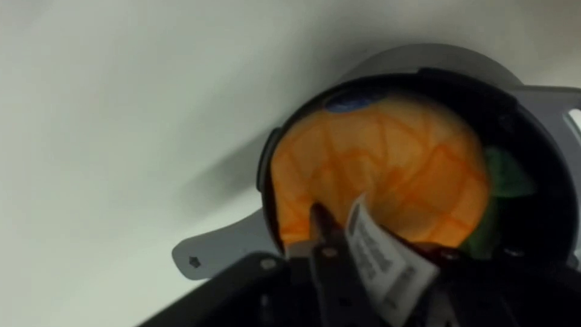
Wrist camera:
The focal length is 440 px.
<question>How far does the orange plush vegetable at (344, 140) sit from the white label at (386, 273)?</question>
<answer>58 mm</answer>
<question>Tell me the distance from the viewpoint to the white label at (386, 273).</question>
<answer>116 mm</answer>
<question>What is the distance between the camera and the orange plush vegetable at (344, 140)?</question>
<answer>160 mm</answer>
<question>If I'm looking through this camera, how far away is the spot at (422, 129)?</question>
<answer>160 mm</answer>
